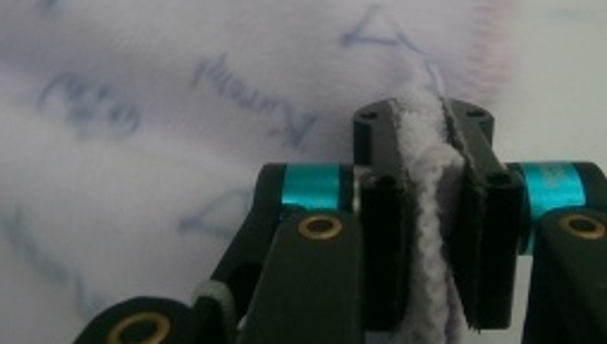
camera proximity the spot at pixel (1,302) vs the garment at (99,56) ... The spot at pixel (1,302).
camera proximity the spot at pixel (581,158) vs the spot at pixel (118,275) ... The spot at pixel (118,275).
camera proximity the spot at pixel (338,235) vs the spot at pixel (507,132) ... The spot at pixel (338,235).
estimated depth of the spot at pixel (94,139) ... 4.8 inches.
